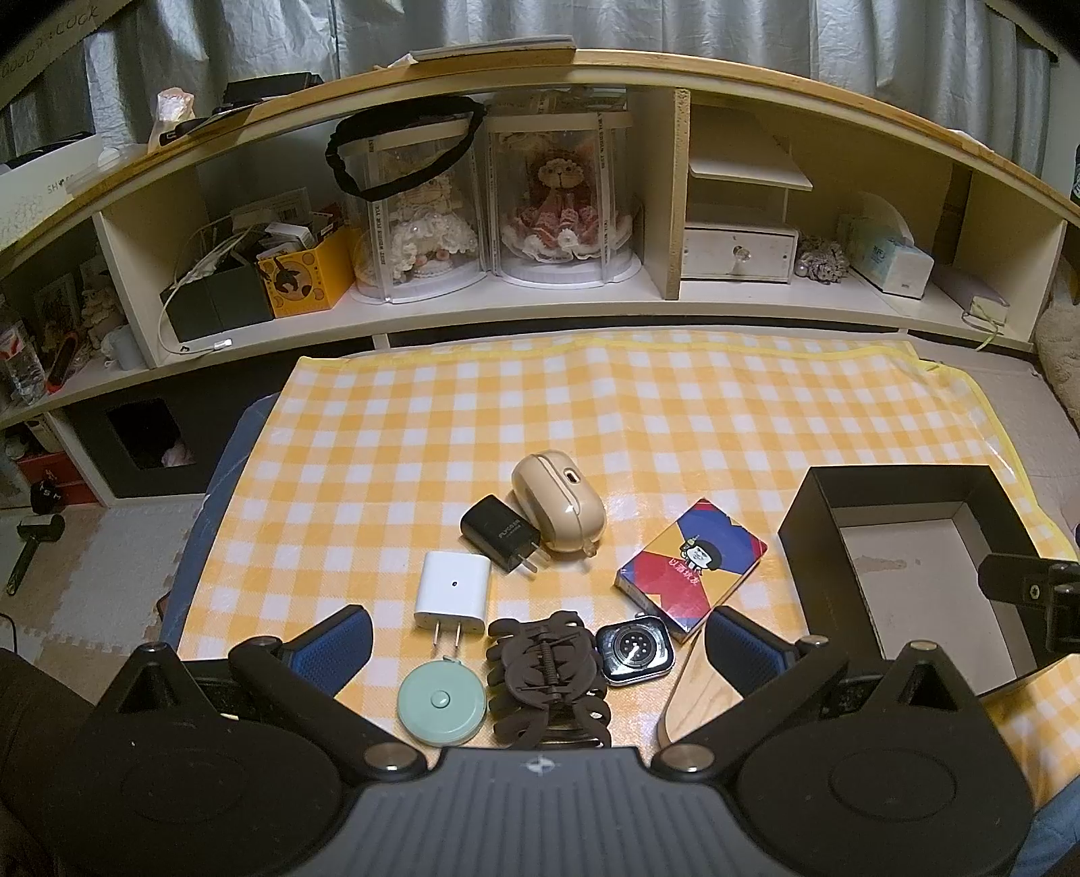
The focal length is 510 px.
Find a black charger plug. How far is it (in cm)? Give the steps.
Pixel: (499, 533)
Edge pixels: (468, 510), (537, 561)
Size in the image = √((537 - 468)² + (561 - 510)²) = 86 px
Real size ≈ 5.7 cm
Distance = focal length · real size / size in the image = 510 · 5.7 / 86 = 33.8 cm
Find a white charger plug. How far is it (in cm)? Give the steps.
Pixel: (453, 590)
Edge pixels: (417, 598), (487, 603)
Size in the image = √((487 - 417)² + (603 - 598)²) = 70 px
Real size ≈ 4.2 cm
Distance = focal length · real size / size in the image = 510 · 4.2 / 70 = 30.6 cm
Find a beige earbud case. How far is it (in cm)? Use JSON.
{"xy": [556, 511], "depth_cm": 31.4}
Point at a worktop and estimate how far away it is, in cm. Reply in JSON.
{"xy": [607, 405], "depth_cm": 41.2}
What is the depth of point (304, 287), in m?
0.56
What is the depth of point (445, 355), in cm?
46.7
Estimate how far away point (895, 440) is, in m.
0.40
